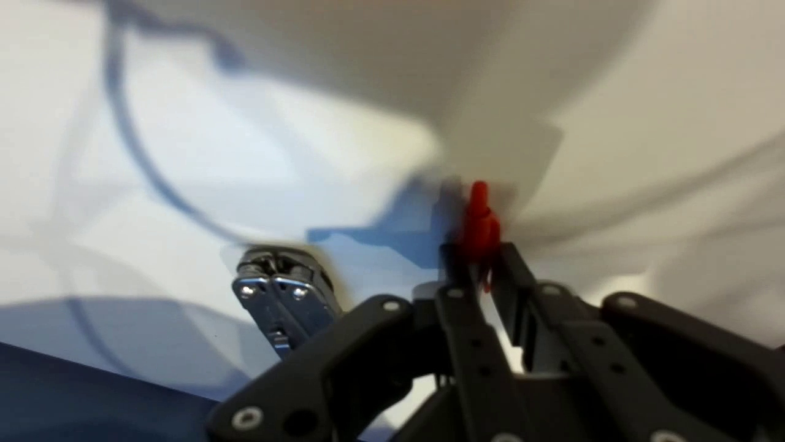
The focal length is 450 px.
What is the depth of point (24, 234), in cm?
16.3
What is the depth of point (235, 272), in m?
0.178
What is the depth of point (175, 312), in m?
0.194
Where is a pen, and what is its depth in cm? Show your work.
Location: (481, 233)
Opposite edges: (460, 232), (499, 240)
Apparent size = sqrt((499 - 460)^2 + (240 - 232)^2) = 40 px
Real size: about 1.4 cm
Depth = focal length * real size / apparent size = 450 * 1.4 / 40 = 15.8 cm
